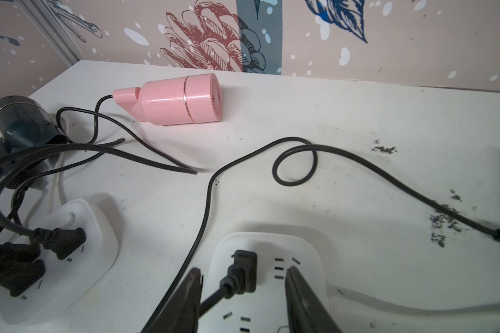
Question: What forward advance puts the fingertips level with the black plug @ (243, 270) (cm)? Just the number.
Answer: 2.8

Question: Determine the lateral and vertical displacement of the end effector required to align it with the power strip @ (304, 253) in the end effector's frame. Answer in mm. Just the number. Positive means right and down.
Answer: 53, 49

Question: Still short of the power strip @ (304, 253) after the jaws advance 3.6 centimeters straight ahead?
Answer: Yes

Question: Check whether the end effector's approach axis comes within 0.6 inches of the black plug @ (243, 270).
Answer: No

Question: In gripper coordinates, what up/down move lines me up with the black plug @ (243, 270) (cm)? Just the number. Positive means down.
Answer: 3.3

